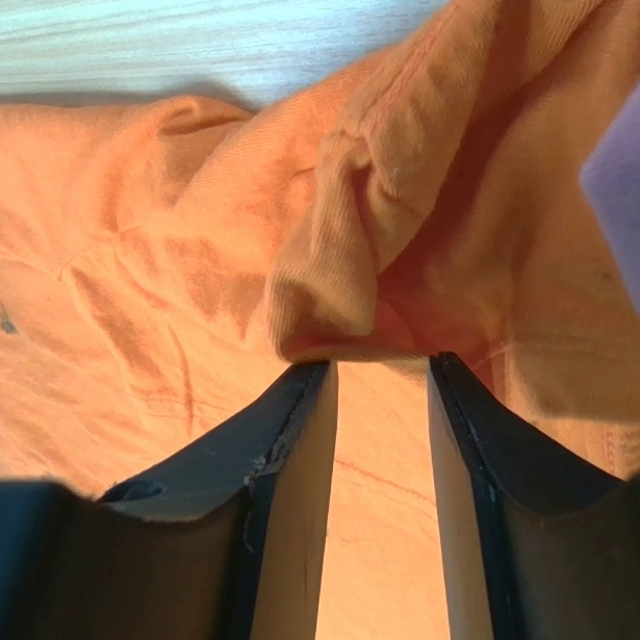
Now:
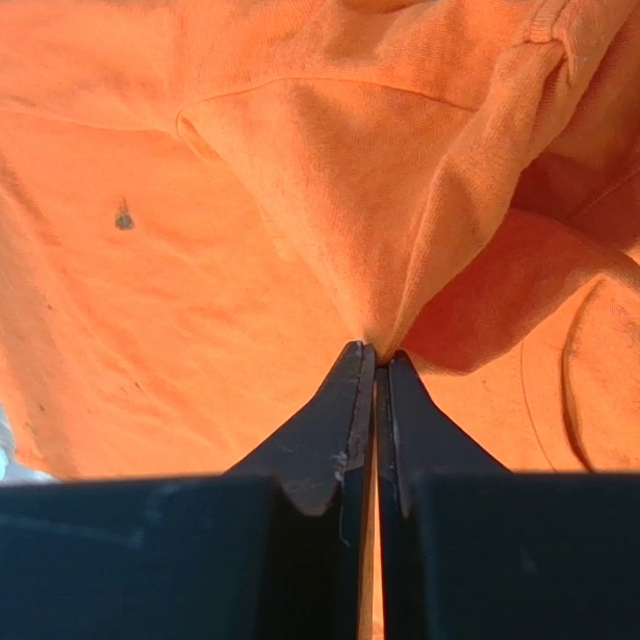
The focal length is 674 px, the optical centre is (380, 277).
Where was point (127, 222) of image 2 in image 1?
[10, 327]
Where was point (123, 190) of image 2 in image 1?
out of view
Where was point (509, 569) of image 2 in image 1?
on the gripper
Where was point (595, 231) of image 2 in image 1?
hidden
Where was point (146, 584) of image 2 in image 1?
on the gripper
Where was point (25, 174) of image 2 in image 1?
out of view
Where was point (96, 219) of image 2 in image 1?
out of view
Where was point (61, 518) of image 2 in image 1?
on the gripper
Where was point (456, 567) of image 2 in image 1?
on the gripper
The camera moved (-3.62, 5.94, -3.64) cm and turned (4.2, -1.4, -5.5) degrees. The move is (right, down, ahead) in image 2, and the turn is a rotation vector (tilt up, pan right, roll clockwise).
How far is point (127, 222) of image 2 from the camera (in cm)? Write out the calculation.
In image 1: (10, 327)
Lens distortion: small
Corrected for the turn = (10, 327) rotated by (-4.2, 1.4, 5.5) degrees = (24, 341)
Shift in y = 341 - 222 = 119 px
Pixels from centre = 341 - 277 = 64 px
Depth = (focal length * move down - pixels from centre * move ahead) / shift = (674 * 5.94 - 64 * (-3.64)) / 119 = (4003.56 - (-232.96)) / 119 = 4236.52 / 119 = 35.6 cm
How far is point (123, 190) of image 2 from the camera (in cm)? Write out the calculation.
In image 1: out of view, so can't triangulate
Depth ~ 35.0 cm
